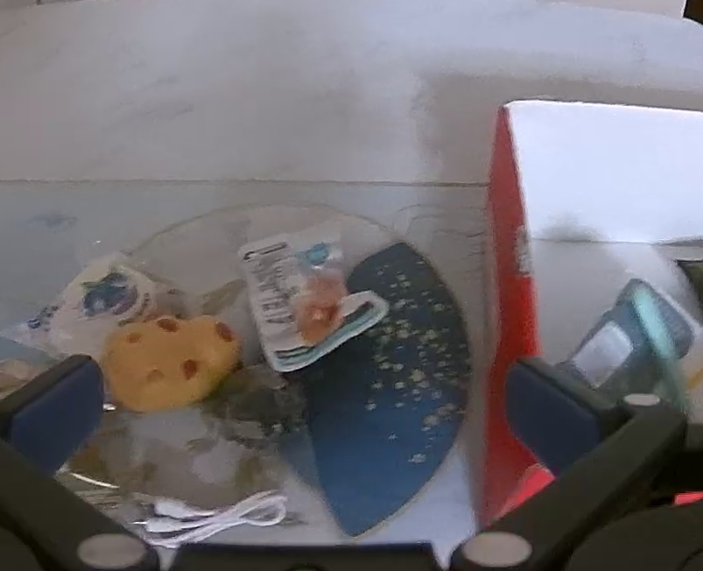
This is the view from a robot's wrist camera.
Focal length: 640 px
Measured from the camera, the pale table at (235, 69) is 20.7 inches away.
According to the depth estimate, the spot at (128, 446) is 12.8 inches from the camera.
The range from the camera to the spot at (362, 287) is 15.2 inches.
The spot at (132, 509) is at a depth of 11.8 inches.
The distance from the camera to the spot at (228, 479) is 12.4 inches.
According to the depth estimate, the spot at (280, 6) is 23.1 inches from the camera.
